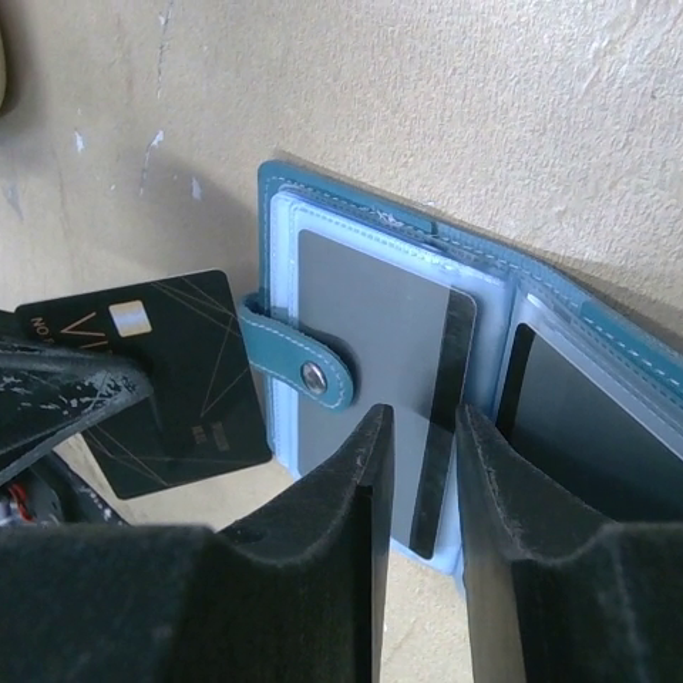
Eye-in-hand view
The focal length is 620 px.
Measured against the claw, the dark credit card lies left.
The dark credit card lies at roughly 199 millimetres from the camera.
